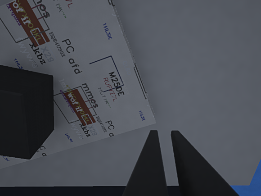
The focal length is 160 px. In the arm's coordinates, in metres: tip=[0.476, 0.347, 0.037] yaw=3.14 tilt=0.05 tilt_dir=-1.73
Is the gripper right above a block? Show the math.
Block: pixel (24, 111)
Where the gripper would land: (156, 91)
Error right in the picture ≈ -0.100 m
Error up in the picture ≈ 0.008 m (measured in the arm's xy plane; from this camera angle, the point appears below the landing spot)
Picture right, in the arm's axes = (cos(yaw), sin(yaw)) = (cos(3.14), sin(3.14)) = (-1.000, 0.002)
Picture up, in the arm's axes = (-sin(yaw), cos(yaw)) = (-0.002, -1.000)
Move = error right × picture right + error up × picture up = -0.100 × (-1.000, 0.002) + 0.008 × (-0.002, -1.000) = (0.100, -0.008) m
Target = tip + move = (0.476, 0.347) + (0.100, -0.008) = (0.576, 0.339) m
Distance to move = √(0.100² + (-0.008)²) = 0.100 m
Lined up (within 0.02 m)? 0.100 ≥ 0.02, so no
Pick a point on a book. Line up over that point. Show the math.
Book: pixel (76, 64)
Where the gripper would land: (156, 91)
Error right in the picture ≈ -0.075 m
Error up in the picture ≈ 0.032 m
Picture right, in the arm's axes = (cos(yaw), sin(yaw)) = (cos(3.14), sin(3.14)) = (-1.000, 0.002)
Picture up, in the arm's axes = (-sin(yaw), cos(yaw)) = (-0.002, -1.000)
Move = error right × picture right + error up × picture up = -0.075 × (-1.000, 0.002) + 0.032 × (-0.002, -1.000) = (0.075, -0.032) m
Target = tip + move = (0.476, 0.347) + (0.075, -0.032) = (0.551, 0.315) m
Distance to move = √(0.075² + (-0.032)²) = 0.082 m
Lined up before moving (within 0.02 m)? 0.082 ≥ 0.02, so no
